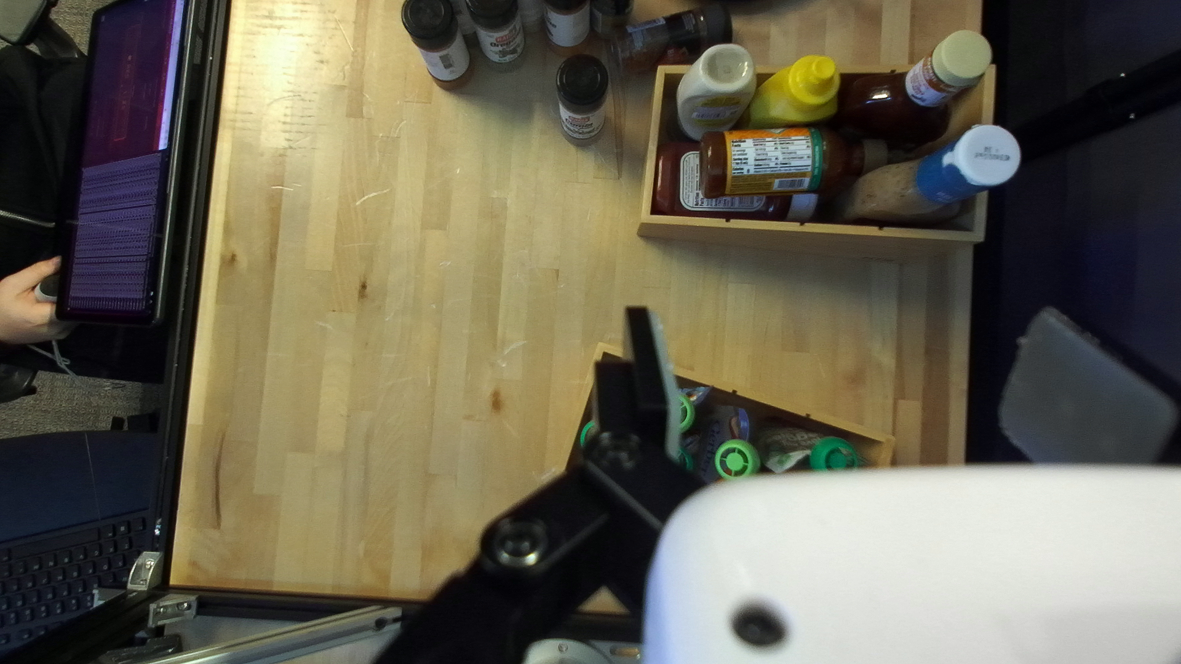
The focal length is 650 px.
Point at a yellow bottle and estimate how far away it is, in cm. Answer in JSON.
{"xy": [793, 100], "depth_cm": 51.1}
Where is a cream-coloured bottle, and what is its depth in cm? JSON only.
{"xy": [715, 91], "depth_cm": 50.5}
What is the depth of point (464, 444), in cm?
63.4
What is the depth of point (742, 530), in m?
0.084
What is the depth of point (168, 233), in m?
0.632
